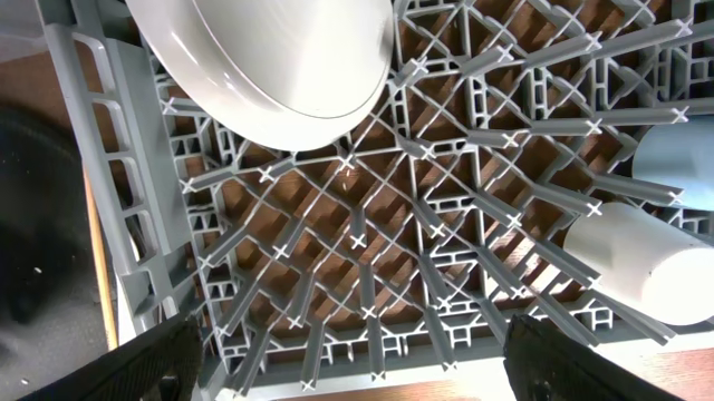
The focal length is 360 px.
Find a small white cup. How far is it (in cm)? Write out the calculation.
Pixel: (640, 267)
Opposite edges: (624, 304), (665, 223)
Span in pixels = sqrt((665 - 624)**2 + (304 - 223)**2) = 91 px
Physical span ~ 6.7 cm
Depth = focal length * physical span / span in pixels = 360 * 6.7 / 91 = 26.5 cm
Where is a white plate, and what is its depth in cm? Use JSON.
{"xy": [268, 67], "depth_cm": 17.7}
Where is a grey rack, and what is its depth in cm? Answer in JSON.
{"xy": [368, 267], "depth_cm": 32.7}
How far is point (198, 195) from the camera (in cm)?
33.3
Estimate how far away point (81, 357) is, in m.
0.37
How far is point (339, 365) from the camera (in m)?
0.35
